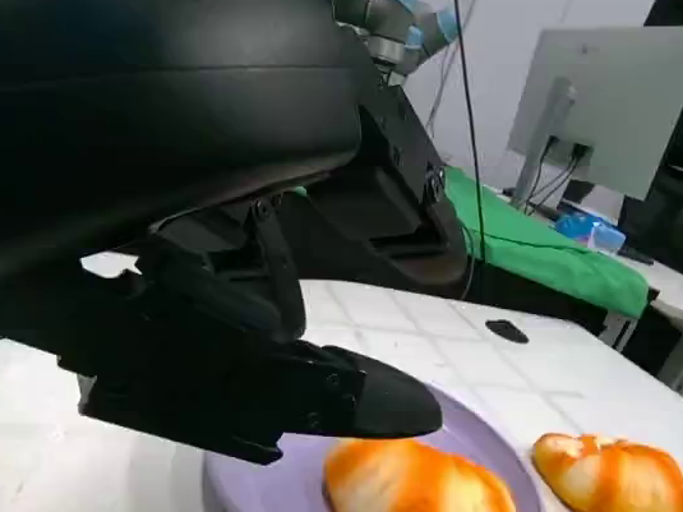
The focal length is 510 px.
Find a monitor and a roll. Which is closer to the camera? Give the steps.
Monitor: at (607, 105), depth ≈ 112.9 cm
Roll: at (420, 508), depth ≈ 23.5 cm
Comparison: 23.5 < 112.9
Answer: roll
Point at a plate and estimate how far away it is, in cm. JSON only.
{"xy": [268, 506], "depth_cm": 25.4}
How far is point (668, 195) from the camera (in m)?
1.61
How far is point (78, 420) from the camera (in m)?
0.28
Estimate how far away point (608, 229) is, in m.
1.10
